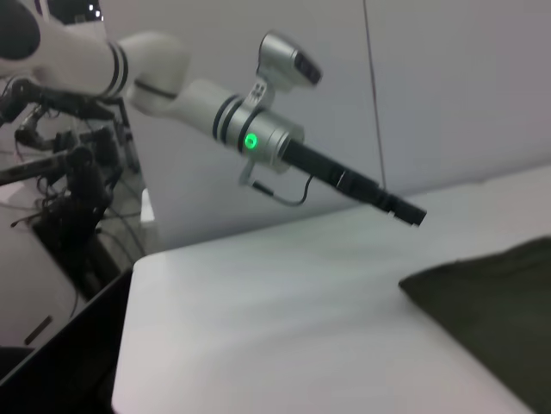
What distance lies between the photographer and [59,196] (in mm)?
1591

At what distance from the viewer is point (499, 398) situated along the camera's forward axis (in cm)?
38.6

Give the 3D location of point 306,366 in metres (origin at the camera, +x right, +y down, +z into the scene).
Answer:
(0.023, 0.141, 0.471)

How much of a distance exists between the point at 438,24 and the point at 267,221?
16.30 inches

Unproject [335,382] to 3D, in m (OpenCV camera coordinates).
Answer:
(0.046, 0.145, 0.440)

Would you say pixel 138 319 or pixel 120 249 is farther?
pixel 120 249

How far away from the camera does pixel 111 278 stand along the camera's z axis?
5.952 ft

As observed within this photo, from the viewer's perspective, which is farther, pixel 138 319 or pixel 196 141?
pixel 196 141

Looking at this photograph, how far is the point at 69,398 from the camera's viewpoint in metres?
0.649

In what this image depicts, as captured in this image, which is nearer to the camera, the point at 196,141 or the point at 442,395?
the point at 442,395

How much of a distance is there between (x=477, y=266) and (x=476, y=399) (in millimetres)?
227

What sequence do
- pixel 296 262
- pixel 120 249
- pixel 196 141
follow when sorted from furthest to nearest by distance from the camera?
pixel 120 249
pixel 196 141
pixel 296 262

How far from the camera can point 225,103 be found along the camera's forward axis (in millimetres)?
539

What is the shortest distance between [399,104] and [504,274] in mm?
383

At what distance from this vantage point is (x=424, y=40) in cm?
82.2

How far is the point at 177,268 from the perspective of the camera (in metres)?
0.766

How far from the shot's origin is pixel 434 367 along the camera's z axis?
1.429 ft

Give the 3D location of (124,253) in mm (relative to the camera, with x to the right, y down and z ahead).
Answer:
(-579, 163, 1941)

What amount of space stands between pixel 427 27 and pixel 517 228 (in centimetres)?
34.4

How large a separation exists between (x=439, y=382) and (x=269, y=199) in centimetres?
50.7

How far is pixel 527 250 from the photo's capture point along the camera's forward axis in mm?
607

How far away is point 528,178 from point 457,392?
1.926 feet

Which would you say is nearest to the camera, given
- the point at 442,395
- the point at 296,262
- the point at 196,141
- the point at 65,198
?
the point at 442,395
